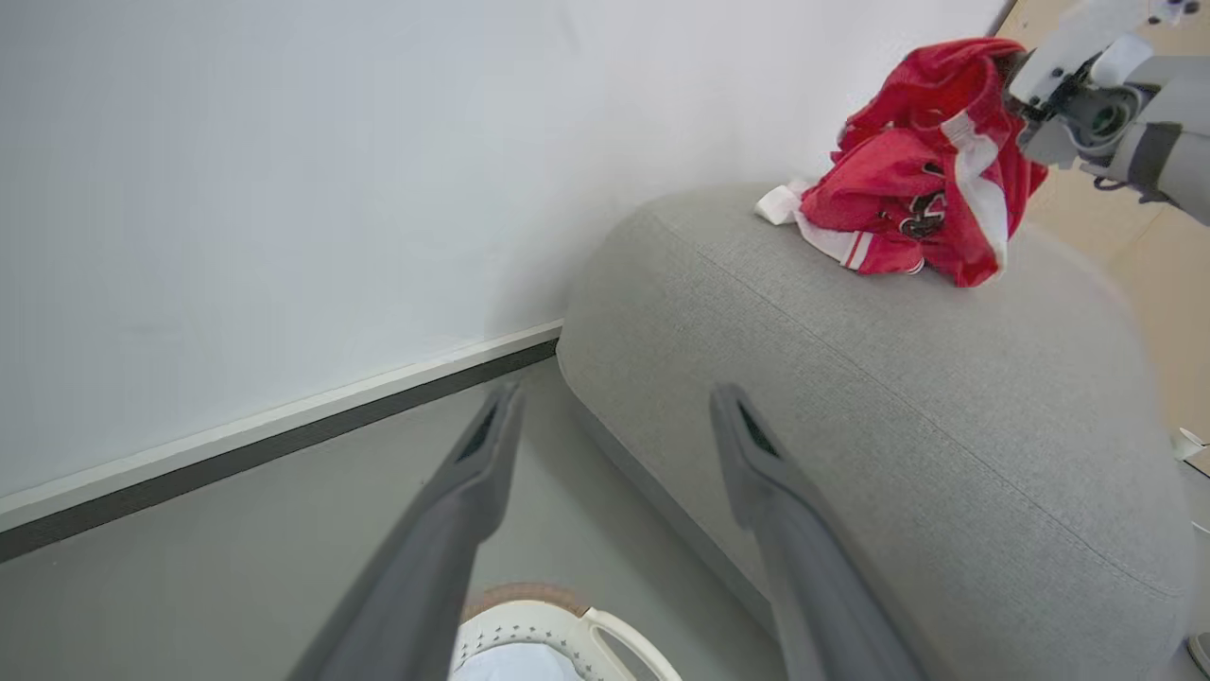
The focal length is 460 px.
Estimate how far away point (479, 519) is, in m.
0.083
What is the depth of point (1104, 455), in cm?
31.7
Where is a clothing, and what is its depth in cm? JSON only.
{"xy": [930, 183], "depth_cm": 36.9}
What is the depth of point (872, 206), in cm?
39.9
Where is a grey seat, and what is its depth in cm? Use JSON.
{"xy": [956, 400], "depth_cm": 33.0}
